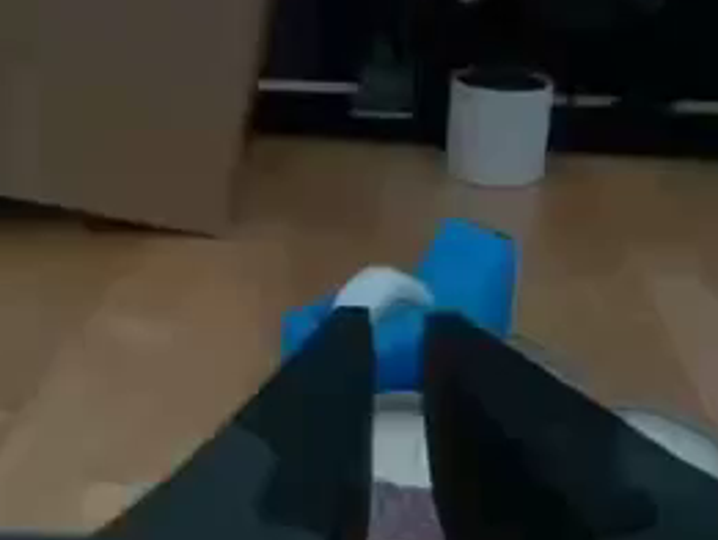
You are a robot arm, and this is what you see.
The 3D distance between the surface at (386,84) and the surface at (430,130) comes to 0.064 m.
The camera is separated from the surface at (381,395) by 0.363 m.
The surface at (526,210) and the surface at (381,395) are 0.293 m apart.
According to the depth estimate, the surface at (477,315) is 0.418 m from the camera.
